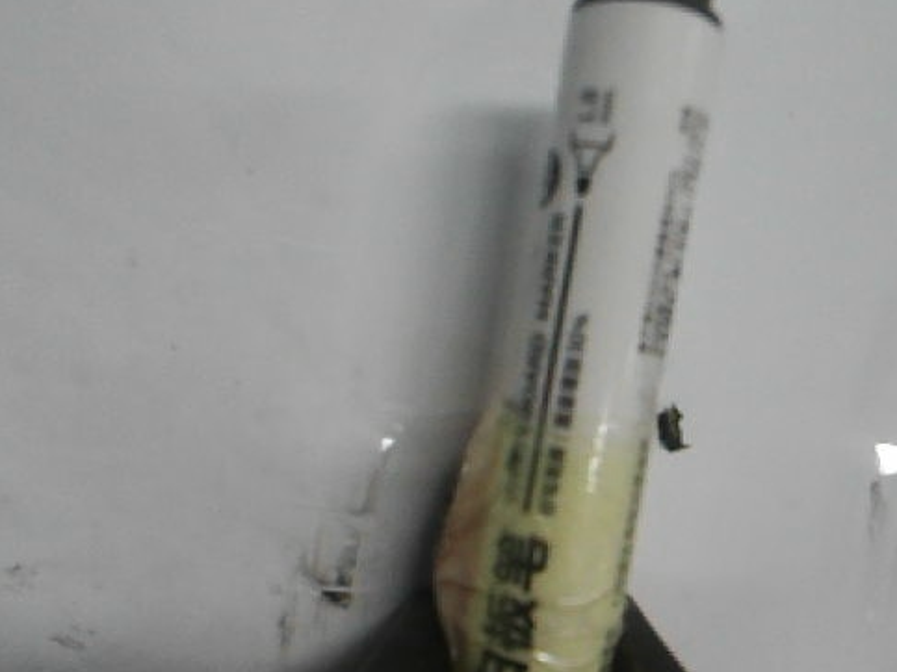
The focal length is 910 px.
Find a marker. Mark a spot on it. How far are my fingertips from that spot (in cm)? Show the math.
Where the fingertips would meet: pixel (516, 661), depth ≈ 11.6 cm
Marker: pixel (532, 559), depth ≈ 9.4 cm
Forward = object depth - fingertip depth = 9.4 - 11.6 = -2.2 cm
Right of the fingertips ≈ 0.2 cm
Down from the fingertips ≈ -1.7 cm
Straight-line distance = √(forward² + right² + down²) = √((-2.2)² + 0.2² + (-1.7)²) = 2.8 cm
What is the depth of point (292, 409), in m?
0.119
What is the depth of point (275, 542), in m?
0.121
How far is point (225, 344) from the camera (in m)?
0.117
